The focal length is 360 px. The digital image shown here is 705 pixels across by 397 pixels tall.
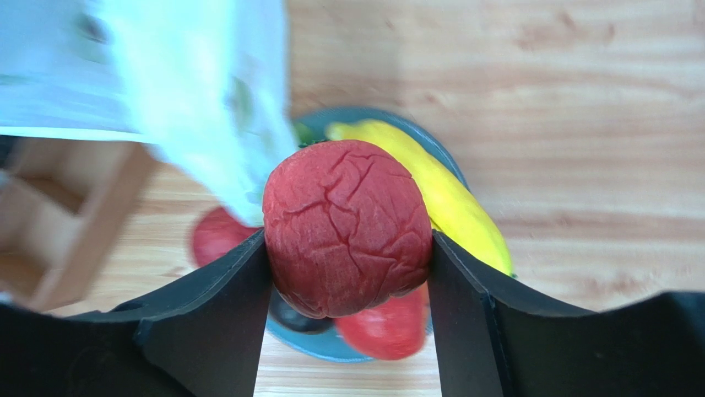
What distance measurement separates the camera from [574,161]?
12.24 inches

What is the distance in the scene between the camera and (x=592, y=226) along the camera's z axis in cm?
30.6

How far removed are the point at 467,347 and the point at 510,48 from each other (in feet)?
1.035

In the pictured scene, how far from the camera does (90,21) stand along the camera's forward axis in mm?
279

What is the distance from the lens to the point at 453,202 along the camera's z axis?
0.873 feet

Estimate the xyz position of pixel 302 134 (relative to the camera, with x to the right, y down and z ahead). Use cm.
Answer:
(-3.7, -5.1, 29.3)

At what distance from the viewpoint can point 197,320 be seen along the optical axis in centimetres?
7.5

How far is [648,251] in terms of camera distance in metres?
0.300

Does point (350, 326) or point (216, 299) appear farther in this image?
point (350, 326)

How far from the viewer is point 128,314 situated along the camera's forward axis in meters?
0.062

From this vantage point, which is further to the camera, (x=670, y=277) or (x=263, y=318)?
(x=670, y=277)

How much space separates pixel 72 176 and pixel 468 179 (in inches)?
15.35

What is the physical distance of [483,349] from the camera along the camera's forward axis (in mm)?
78

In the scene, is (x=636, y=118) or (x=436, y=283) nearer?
(x=436, y=283)

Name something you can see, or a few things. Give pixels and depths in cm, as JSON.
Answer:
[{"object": "wrinkled red fruit", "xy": [347, 223], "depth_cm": 11.7}, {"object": "blue-grey plate", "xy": [331, 343], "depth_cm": 30.4}]

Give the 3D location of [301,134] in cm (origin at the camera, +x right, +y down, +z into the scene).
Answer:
(-3.8, -5.1, 29.2)

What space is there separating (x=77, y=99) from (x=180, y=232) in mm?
142

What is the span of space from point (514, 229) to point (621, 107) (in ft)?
0.469
